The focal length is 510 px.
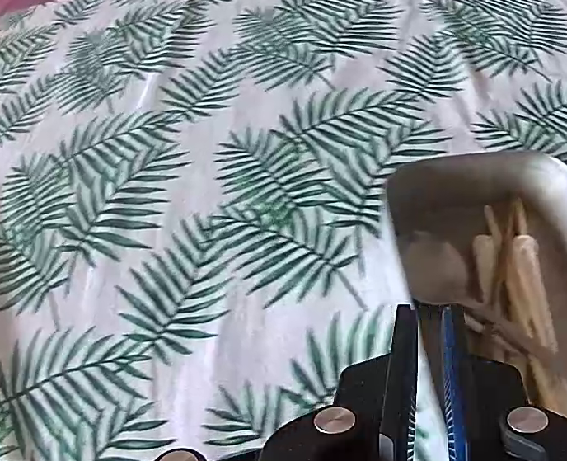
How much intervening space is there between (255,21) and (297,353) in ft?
1.223

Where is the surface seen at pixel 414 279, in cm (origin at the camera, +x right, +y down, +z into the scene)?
(7.7, 3.0, 29.3)

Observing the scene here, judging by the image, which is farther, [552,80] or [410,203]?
[552,80]

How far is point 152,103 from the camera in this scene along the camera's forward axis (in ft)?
1.468

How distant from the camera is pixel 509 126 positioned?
0.382 metres

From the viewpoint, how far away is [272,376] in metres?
0.284

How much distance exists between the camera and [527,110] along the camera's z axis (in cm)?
39.4

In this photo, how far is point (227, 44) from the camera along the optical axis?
49.5 cm

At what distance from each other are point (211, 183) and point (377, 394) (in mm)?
304

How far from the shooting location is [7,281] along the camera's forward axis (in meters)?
0.346

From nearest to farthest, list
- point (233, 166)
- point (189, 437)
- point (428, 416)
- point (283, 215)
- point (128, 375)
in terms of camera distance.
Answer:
point (428, 416) → point (189, 437) → point (128, 375) → point (283, 215) → point (233, 166)

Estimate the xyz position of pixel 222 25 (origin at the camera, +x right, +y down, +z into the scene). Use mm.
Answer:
(-76, -218, 521)

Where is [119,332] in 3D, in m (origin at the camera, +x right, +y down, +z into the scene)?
(-0.108, 0.065, 0.312)

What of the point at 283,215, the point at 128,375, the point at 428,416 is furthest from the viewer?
the point at 283,215

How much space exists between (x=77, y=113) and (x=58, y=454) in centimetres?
30.9

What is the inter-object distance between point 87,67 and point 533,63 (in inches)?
18.37

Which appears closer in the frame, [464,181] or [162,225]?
[464,181]

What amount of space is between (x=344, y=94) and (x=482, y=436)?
382mm

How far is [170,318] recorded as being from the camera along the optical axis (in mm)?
315

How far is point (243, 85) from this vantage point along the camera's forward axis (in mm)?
449

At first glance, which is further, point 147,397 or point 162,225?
point 162,225

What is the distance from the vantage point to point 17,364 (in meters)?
0.305

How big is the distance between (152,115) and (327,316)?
0.812ft
